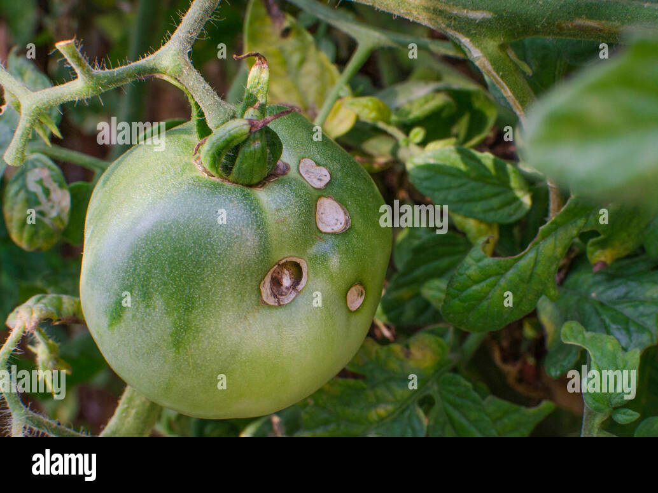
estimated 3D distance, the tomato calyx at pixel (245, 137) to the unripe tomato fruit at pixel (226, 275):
3 centimeters
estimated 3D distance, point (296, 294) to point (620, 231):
10 centimeters
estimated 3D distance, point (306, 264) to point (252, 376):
3 centimeters
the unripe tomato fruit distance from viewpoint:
20 centimeters
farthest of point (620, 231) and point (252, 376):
point (620, 231)
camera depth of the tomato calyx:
20 centimeters
